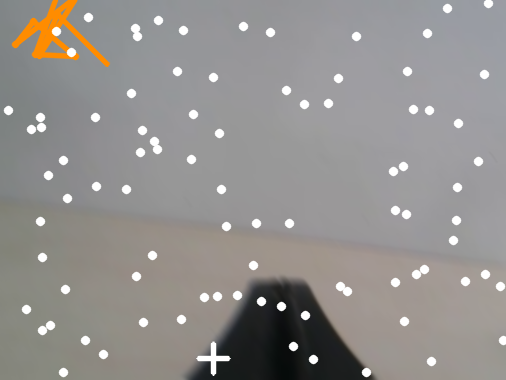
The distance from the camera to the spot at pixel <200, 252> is 25.3in.
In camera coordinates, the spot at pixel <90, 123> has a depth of 26.1in.
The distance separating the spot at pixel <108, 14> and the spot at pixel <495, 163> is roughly 21.1in.
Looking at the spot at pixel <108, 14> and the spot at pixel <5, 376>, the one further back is the spot at pixel <108, 14>.
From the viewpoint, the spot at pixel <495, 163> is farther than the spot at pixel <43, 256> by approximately 3.9in.
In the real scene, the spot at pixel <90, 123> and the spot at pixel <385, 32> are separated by 15.3in, point to point.
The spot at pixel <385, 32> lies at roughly 24.1in from the camera.
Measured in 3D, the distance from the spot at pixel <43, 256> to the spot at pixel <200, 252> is 7.1in.
